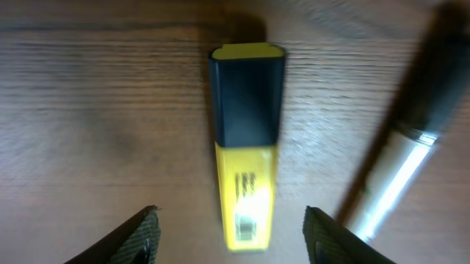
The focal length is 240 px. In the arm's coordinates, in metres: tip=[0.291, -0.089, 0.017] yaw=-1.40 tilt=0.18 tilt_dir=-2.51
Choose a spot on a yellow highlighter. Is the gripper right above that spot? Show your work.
Yellow highlighter: at (245, 64)
Spot straight below the gripper: (230, 194)
Error right in the image ≈ 0.005 m
Error up in the image ≈ 0.058 m
Image right, in the arm's axes = (cos(yaw), sin(yaw)) = (cos(-1.40), sin(-1.40)) = (0.170, -0.985)
Image up, in the arm's axes = (-sin(yaw), cos(yaw)) = (0.985, 0.170)
Move = error right × image right + error up × image up = 0.005 × (0.170, -0.985) + 0.058 × (0.985, 0.170) = (0.058, 0.005) m
Target = tip + move = (0.291, -0.089) + (0.058, 0.005) = (0.349, -0.084) m
Distance to move = √(0.058² + 0.005²) = 0.058 m
Lined up (within 0.02 m)? 0.058 ≥ 0.02, so no
